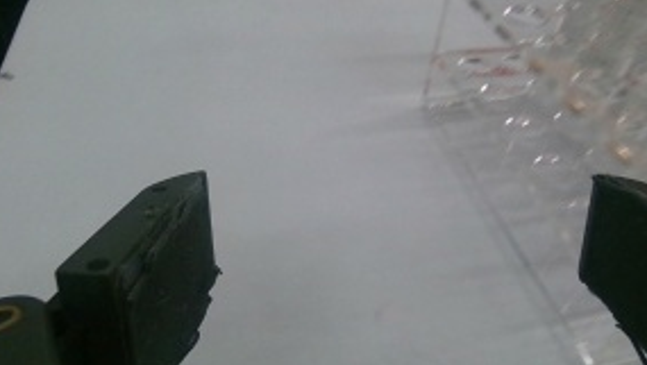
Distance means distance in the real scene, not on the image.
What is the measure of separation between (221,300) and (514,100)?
18.1 centimetres

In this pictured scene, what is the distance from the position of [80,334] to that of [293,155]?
0.17 m

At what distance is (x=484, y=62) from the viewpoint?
0.29 m

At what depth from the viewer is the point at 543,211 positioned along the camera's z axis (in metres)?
0.21

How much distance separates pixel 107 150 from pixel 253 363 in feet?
0.40

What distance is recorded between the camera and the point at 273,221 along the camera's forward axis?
19.9 cm

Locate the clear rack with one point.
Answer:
(618,94)

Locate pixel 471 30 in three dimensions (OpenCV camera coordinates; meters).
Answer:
(0.098, -0.100, 0.323)

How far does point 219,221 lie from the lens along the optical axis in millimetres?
198

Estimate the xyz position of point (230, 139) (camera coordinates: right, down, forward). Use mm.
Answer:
(-43, -20, 234)

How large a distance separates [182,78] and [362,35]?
11.4cm

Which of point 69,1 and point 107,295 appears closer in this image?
point 107,295

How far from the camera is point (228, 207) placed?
7.99 inches

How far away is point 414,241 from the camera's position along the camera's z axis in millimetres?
195

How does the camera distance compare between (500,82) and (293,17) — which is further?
(293,17)

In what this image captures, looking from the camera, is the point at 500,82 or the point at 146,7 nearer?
the point at 500,82

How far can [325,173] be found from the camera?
0.723 feet

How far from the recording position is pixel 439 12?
34.0 cm
